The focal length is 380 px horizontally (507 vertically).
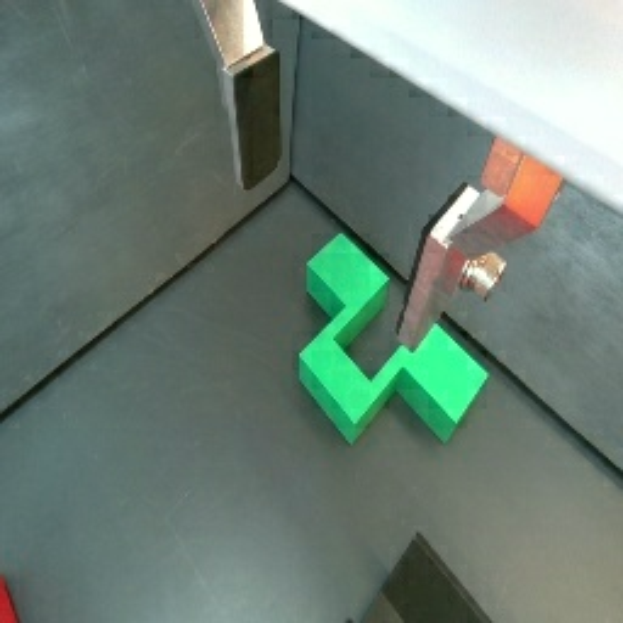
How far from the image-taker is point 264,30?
15.85 inches

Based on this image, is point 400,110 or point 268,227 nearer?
point 400,110

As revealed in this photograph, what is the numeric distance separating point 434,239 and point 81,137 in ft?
1.07

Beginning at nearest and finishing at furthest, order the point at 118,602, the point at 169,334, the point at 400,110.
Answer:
the point at 118,602
the point at 169,334
the point at 400,110

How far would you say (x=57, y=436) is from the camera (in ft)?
0.99

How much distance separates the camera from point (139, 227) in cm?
35.2

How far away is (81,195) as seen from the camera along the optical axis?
0.33 meters

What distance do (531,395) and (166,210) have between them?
35.0 centimetres

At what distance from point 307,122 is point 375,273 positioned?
0.552 ft

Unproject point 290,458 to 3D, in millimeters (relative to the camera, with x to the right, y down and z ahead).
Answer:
(-10, 84, 295)

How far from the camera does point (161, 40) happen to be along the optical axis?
351 mm

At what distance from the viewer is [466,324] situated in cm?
34.0

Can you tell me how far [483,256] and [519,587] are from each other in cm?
22.4

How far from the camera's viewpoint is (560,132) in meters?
0.06

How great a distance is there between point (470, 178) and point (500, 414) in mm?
156

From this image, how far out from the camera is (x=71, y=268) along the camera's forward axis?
324mm

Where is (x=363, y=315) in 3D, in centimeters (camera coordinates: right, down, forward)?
(5.2, 0.1, 33.5)

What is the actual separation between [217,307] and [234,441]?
0.341 ft

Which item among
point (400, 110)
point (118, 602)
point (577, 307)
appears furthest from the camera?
point (400, 110)

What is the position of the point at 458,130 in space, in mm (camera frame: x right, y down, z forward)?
(141, -126, 344)

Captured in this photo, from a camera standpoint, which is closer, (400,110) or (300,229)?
(400,110)

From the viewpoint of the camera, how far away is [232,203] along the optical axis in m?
0.40

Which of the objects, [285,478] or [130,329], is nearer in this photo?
[285,478]
